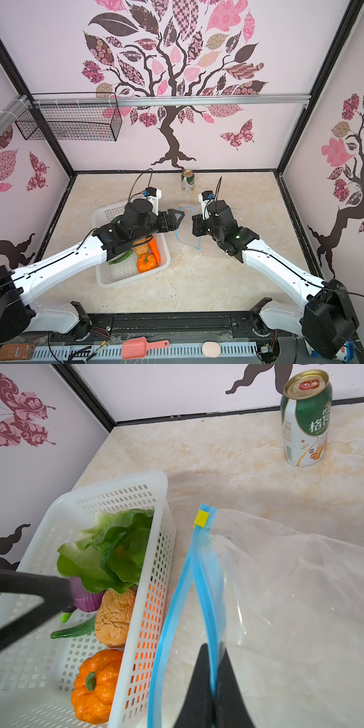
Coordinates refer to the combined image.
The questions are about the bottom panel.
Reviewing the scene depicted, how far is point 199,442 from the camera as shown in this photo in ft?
1.548

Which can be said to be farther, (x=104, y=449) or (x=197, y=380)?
(x=104, y=449)

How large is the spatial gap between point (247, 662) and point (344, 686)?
0.103 metres

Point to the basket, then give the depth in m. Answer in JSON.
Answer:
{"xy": [118, 486], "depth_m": 0.362}

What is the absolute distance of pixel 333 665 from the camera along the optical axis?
0.205 meters

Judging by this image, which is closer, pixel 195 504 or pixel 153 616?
pixel 153 616

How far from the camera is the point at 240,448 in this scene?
40.0 centimetres

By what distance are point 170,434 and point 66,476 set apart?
1.224 feet

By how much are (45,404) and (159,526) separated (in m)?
0.603

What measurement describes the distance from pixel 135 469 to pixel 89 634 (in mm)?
368

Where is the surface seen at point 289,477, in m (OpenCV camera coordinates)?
(0.184, -0.109, 0.319)

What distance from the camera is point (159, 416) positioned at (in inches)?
24.74

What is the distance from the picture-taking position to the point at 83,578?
0.934 ft

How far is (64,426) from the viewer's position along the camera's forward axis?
66.5cm

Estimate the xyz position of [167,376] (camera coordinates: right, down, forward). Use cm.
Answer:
(-3.5, -39.9, 50.5)

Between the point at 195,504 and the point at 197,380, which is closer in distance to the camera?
the point at 195,504

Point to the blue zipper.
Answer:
(203, 578)

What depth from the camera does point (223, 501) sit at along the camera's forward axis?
36.8 cm

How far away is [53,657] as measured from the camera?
38.7 centimetres
